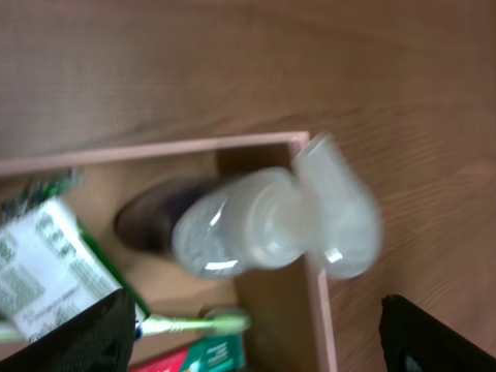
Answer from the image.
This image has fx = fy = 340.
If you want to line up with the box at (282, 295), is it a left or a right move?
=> Right.
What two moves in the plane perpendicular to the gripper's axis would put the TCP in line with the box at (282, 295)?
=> Right by 16 mm, down by 92 mm.
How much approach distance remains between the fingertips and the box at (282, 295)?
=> 100 mm.
